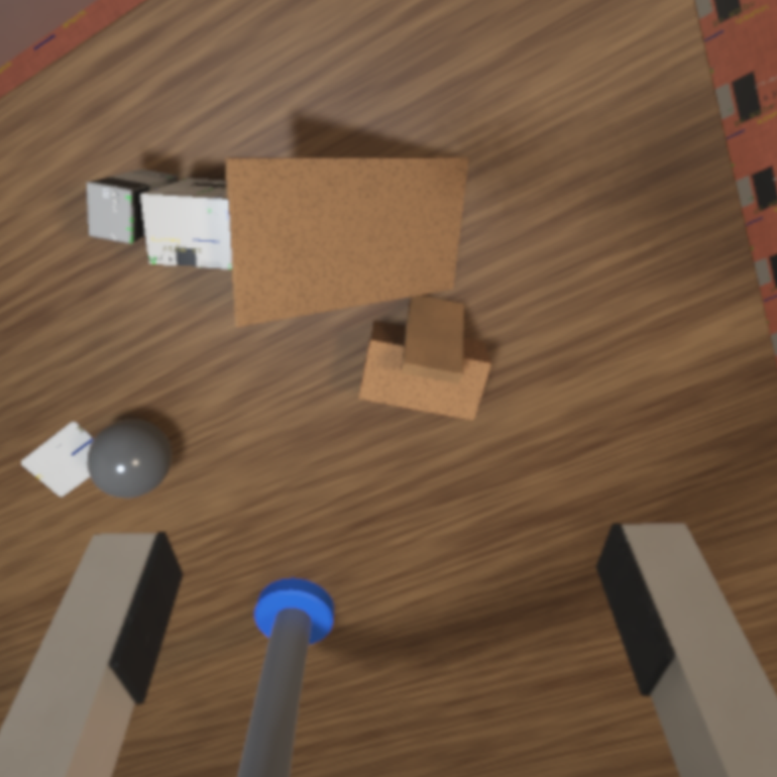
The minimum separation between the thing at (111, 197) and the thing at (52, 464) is 9 in.
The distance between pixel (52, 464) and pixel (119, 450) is 6 in.
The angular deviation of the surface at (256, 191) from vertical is 52°.
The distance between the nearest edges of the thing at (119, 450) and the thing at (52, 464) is 1 in.
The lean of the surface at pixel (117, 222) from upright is 90°.
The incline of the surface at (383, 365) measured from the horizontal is 0°.
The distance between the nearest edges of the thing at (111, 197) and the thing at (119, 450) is 7 in.
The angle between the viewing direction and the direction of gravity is 28°.
